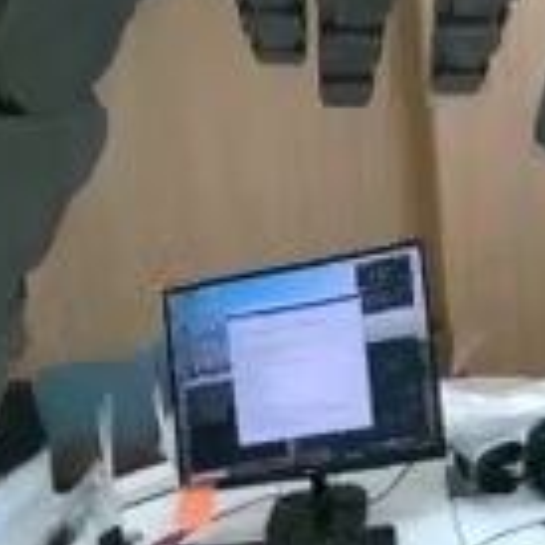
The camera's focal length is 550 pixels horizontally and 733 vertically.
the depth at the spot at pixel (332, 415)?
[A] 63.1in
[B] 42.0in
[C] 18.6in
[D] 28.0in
B
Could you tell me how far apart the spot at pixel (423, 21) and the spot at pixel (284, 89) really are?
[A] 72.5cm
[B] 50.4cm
A
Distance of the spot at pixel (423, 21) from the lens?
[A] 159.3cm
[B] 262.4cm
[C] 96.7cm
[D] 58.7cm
B
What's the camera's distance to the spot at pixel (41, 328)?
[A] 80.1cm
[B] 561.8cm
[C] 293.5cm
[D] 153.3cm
C
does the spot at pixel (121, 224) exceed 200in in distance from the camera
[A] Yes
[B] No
B
